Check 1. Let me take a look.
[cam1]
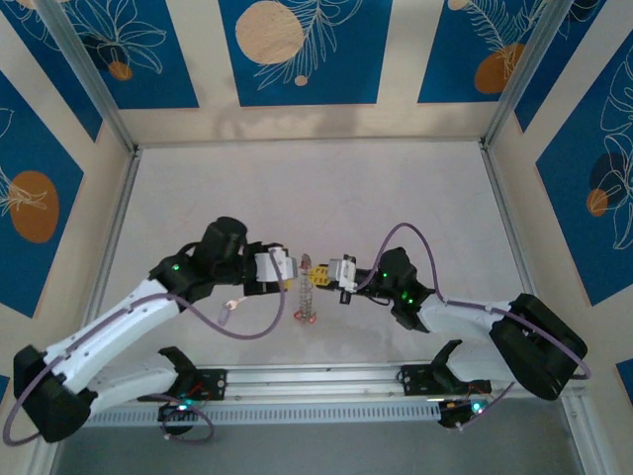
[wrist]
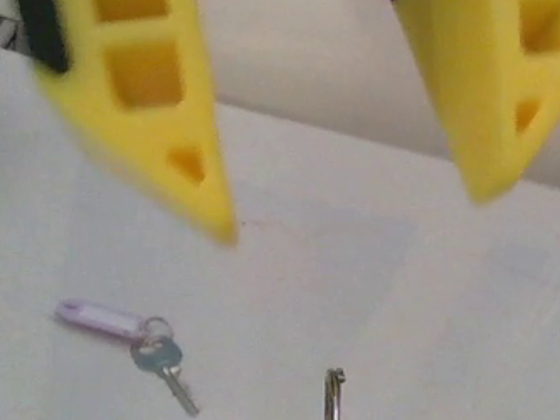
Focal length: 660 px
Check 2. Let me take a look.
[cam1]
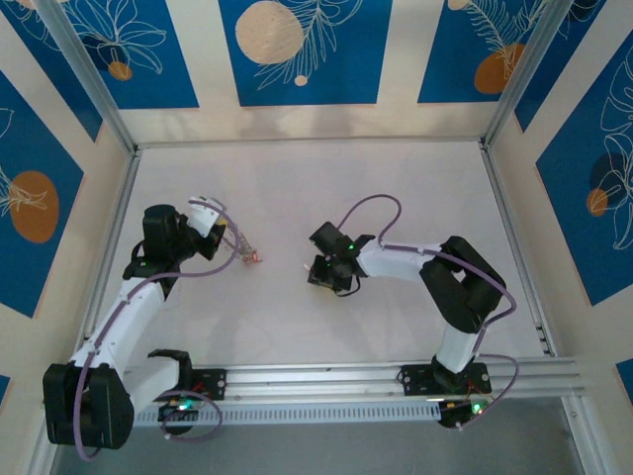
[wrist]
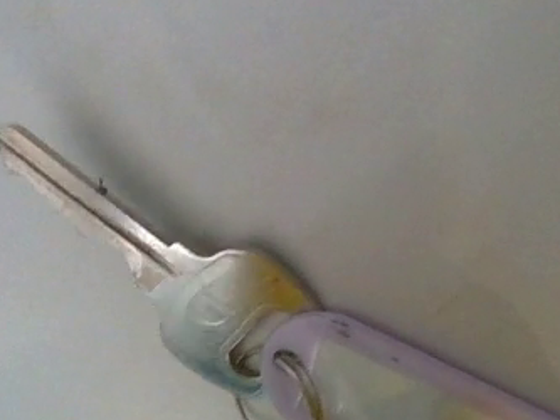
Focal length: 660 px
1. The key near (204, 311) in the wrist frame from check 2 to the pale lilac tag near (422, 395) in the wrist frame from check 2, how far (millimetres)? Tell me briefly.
The distance is about 33 millimeters.
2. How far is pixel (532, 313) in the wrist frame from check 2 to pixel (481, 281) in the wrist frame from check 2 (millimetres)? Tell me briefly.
Approximately 7 millimeters.
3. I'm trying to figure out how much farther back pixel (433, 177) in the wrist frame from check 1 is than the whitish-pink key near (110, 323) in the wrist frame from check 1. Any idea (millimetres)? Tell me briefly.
Pixel (433, 177) in the wrist frame from check 1 is 304 millimeters farther back.
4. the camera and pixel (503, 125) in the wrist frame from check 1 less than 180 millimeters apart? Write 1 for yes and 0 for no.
1
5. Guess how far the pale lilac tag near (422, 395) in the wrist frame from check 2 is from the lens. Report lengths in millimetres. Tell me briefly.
Close to 85 millimeters.
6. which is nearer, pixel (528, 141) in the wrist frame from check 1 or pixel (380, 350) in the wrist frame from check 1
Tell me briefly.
Pixel (528, 141) in the wrist frame from check 1 is nearer.
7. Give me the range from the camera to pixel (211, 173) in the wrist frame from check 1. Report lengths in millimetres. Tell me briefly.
Its depth is about 103 millimeters.
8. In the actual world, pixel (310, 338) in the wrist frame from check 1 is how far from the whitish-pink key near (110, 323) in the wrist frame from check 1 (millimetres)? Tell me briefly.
116 millimeters or so.
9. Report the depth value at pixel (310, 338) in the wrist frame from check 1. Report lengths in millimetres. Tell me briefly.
That's 391 millimeters.
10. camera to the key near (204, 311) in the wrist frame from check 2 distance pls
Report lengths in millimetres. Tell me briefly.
The camera is 95 millimeters from the key near (204, 311) in the wrist frame from check 2.
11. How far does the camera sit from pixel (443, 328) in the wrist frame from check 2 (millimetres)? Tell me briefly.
The camera is 84 millimeters from pixel (443, 328) in the wrist frame from check 2.
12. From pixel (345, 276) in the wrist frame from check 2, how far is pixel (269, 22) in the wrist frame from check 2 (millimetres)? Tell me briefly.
Best guess: 34 millimeters.
